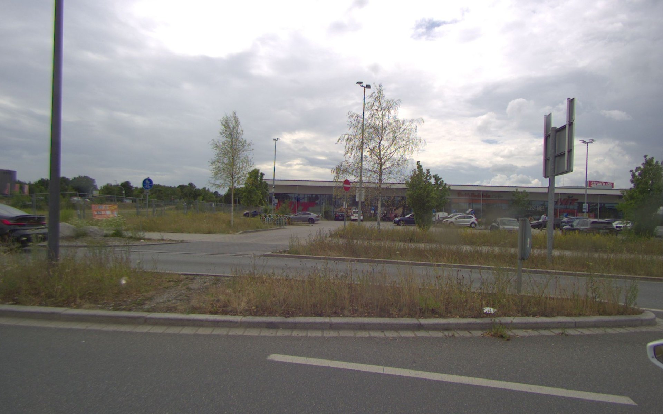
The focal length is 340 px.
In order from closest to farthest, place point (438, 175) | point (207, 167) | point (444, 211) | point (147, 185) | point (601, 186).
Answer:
point (147, 185)
point (207, 167)
point (438, 175)
point (444, 211)
point (601, 186)

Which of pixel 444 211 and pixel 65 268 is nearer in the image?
pixel 65 268

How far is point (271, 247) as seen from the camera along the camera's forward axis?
1140cm

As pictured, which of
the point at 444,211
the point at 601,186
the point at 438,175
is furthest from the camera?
the point at 601,186

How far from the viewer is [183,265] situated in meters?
7.87

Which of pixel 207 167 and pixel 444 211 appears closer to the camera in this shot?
pixel 207 167

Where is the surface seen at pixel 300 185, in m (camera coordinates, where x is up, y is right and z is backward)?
(4.38, -6.42, -64.37)

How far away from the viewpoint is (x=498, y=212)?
6238 centimetres

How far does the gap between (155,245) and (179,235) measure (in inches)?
125

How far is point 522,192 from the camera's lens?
5591 cm

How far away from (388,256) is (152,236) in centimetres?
1018

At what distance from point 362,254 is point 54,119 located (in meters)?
7.80

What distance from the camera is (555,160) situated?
10.5 meters

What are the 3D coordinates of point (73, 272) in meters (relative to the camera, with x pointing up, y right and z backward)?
(-0.88, -3.78, -4.93)

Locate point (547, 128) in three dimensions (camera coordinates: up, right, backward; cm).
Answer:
(249, 681, -1086)

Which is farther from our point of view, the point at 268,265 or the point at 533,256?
the point at 533,256

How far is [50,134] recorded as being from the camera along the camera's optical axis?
213 inches

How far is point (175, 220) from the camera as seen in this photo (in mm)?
20368

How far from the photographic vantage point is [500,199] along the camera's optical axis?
62411 mm

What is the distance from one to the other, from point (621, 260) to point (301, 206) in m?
56.6

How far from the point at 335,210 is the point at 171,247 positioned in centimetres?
4209

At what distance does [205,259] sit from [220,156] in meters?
12.8

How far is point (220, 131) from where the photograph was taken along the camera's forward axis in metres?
20.4
